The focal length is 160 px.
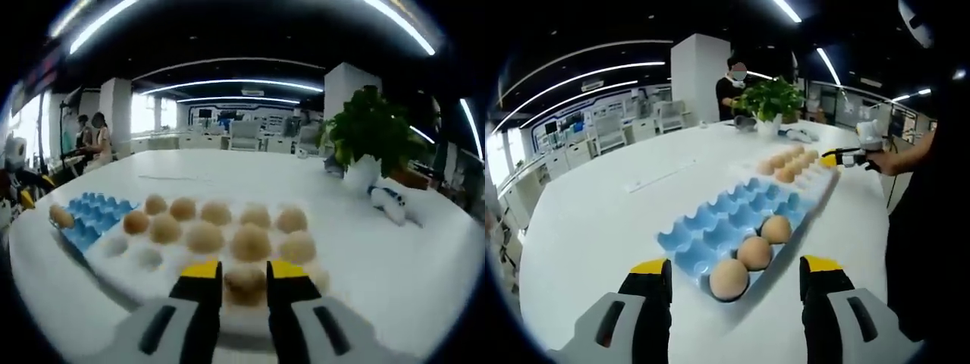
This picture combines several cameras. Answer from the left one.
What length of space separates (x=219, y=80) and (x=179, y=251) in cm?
527.8

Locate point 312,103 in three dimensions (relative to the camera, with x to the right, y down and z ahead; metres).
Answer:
(2.790, -3.460, 5.464)

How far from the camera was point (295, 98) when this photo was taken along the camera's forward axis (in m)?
5.46

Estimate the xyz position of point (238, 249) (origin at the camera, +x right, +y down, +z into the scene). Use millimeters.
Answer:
(-7, 62, 152)

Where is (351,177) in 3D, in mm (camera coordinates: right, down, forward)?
(352, -34, 440)

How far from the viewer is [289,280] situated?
0.245 feet

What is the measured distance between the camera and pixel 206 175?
0.50 meters

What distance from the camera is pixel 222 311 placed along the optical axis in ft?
0.32

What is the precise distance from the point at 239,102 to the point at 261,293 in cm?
648.5

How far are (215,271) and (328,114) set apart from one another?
3814 millimetres

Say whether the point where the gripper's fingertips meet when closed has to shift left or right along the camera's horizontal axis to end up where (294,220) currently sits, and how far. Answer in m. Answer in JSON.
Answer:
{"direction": "right", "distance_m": 0.051}

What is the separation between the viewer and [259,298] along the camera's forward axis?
10.6 cm

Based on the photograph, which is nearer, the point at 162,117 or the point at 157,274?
the point at 157,274

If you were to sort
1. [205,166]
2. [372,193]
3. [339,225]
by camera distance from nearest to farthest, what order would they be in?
[339,225] → [372,193] → [205,166]

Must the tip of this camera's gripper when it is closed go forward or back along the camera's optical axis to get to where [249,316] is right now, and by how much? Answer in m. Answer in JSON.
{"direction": "back", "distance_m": 0.033}

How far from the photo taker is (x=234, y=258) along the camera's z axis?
0.15 metres

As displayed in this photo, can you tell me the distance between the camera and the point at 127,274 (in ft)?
0.36

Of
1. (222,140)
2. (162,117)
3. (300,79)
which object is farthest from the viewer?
(162,117)

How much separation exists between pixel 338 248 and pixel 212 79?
530.4 cm

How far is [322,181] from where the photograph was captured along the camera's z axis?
0.49 metres

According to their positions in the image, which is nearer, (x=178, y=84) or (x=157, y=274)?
(x=157, y=274)

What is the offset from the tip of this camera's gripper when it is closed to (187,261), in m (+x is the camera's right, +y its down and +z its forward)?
(-0.069, 0.019, 0.013)

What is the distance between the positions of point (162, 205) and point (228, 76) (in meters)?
5.13

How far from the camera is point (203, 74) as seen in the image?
3.77 metres

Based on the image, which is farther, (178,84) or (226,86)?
(226,86)

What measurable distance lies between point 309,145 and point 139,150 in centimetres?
329.3

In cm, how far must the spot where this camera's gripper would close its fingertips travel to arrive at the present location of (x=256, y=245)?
2.3
